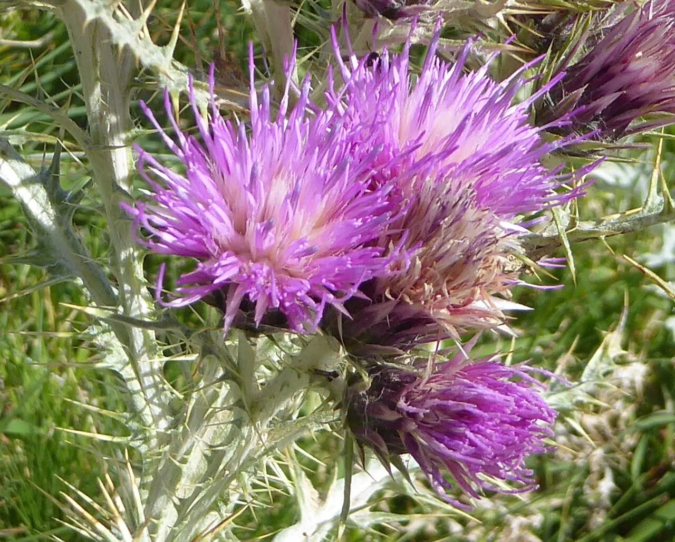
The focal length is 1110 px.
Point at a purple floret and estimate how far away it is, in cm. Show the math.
Position in the image: (267, 209)
Opposite edges: (140, 165), (399, 255)
Apparent size = sqrt((399 - 140)^2 + (255 - 165)^2) = 274 px
Physical size ≈ 2.6 cm
Depth = focal length * physical size / apparent size = 1110 * 2.6 / 274 = 10.5 cm
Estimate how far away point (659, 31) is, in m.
0.124
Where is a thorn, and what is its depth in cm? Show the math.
Position in the image: (654, 180)
Opposite edges: (648, 212), (662, 129)
Apparent size = sqrt((662 - 648)^2 + (212 - 129)^2) = 84 px
Physical size ≈ 1.0 cm
Depth = focal length * physical size / apparent size = 1110 * 1.0 / 84 = 13.2 cm
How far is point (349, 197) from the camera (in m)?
0.104
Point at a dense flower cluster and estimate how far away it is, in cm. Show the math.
Position in the image: (376, 240)
Opposite edges: (190, 95), (548, 433)
Apparent size = sqrt((548 - 190)^2 + (433 - 95)^2) = 492 px
Physical size ≈ 4.8 cm
Depth = focal length * physical size / apparent size = 1110 * 4.8 / 492 = 10.8 cm
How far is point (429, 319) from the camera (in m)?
0.109
